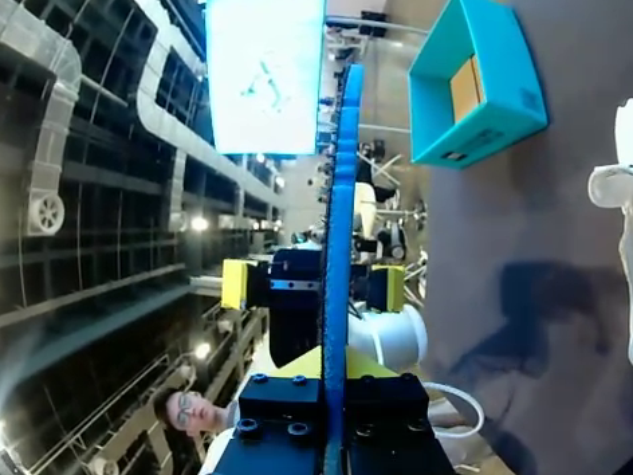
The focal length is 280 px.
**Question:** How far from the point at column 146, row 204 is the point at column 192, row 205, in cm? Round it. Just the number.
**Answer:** 134

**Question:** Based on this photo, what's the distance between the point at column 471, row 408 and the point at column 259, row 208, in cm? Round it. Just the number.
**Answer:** 690

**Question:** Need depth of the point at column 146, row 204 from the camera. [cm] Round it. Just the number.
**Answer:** 436

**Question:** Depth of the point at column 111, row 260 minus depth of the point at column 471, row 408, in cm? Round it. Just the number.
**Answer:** 314

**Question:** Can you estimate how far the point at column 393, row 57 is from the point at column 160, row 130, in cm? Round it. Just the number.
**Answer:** 414

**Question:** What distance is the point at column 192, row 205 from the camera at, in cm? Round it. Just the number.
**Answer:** 565

